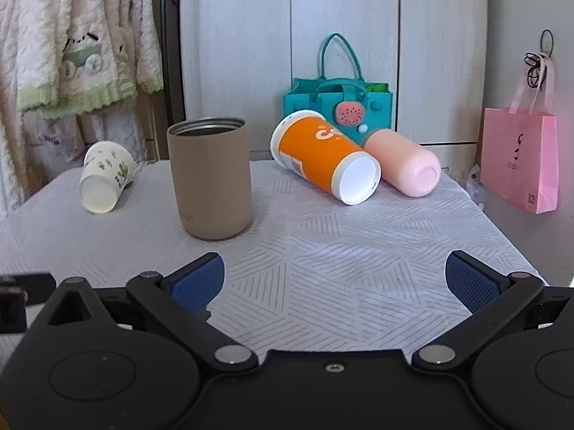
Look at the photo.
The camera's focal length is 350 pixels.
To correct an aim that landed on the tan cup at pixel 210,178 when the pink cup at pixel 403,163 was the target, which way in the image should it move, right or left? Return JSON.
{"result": "right"}
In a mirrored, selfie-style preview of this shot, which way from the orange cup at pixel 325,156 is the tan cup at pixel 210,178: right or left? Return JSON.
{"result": "right"}
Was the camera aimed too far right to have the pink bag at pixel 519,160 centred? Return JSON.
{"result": "no"}
